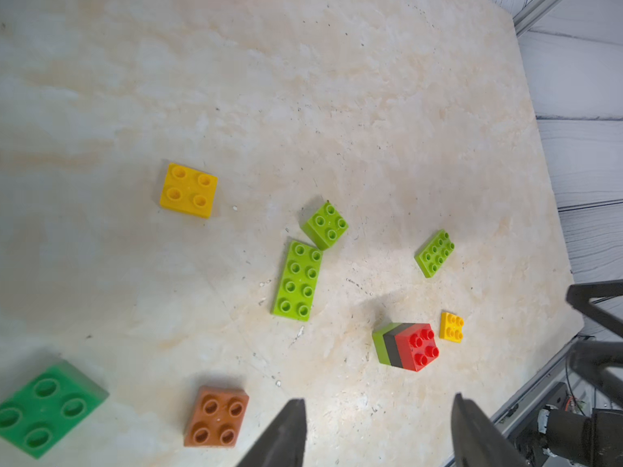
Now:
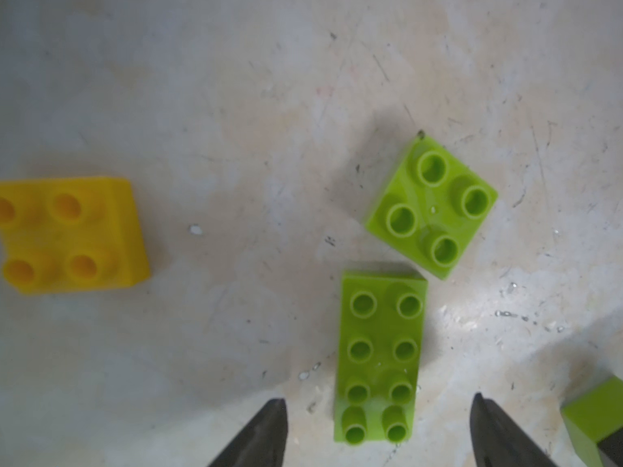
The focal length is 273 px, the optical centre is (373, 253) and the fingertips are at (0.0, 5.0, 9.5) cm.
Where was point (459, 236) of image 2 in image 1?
[336, 231]
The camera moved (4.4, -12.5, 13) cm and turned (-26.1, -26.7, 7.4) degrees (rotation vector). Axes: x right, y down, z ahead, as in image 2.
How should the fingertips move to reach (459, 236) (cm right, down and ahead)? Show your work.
Match in image 1: (336, 231)
Lens distortion: small
With the camera's turn undone = (336, 231) rotated by (26.1, 26.7, -7.4) degrees = (461, 81)
Parallax in y = 81 - 236 = -155 px
Pixels from centre = 81 - 253 = -172 px
Depth = (focal length · move down - pixels from centre · move ahead) / parallax = (273 · (-12.5) - (-172) · 13) / (-155) = (-3412.5 - (-2236)) / (-155) = -1176.5 / (-155) = 7.6 cm
Right of the camera = (x - centre x) · depth / focal length = (459 - 373) · 7.6 / 273 = 2.4 cm
Down from the camera = (y - centre y) · depth / focal length = (236 - 253) · 7.6 / 273 = -0.5 cm
From the fingertips = (right, down, depth) - fingertips = (2.4, -0.5, 7.6) - (0.0, 5.0, 9.5) = (2.4, -5.5, -1.9) cm
Would closing now pinch that exact spot? no
